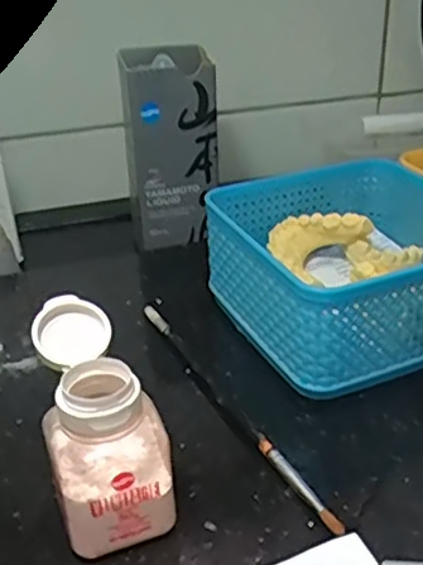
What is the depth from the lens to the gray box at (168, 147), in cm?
47.4
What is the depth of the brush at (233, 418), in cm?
34.3
